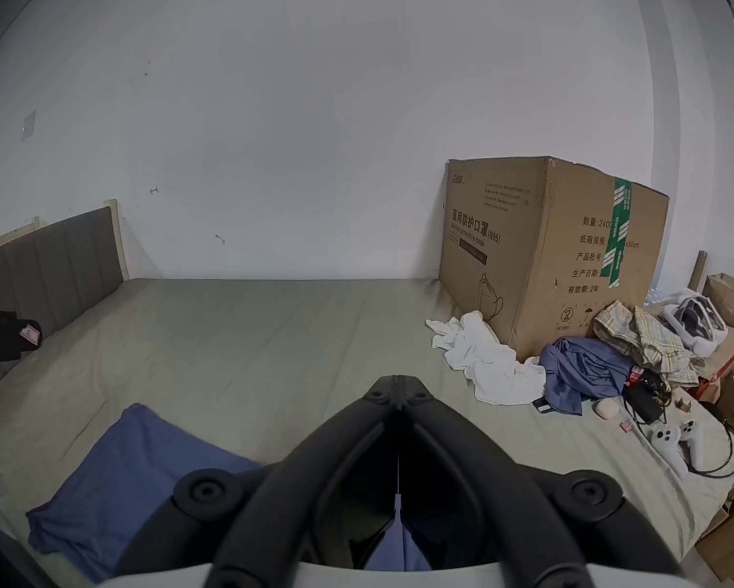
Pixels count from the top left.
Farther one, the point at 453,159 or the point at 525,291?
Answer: The point at 453,159
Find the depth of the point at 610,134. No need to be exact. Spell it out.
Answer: Eighty-eight centimetres
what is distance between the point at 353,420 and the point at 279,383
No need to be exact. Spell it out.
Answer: Fifty-four centimetres
